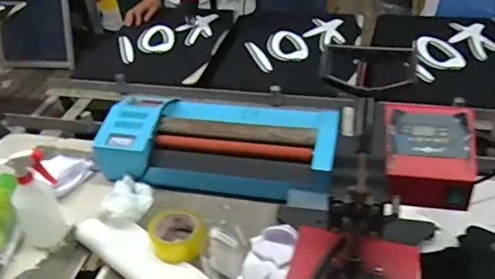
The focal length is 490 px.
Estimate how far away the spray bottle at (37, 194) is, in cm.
91.1
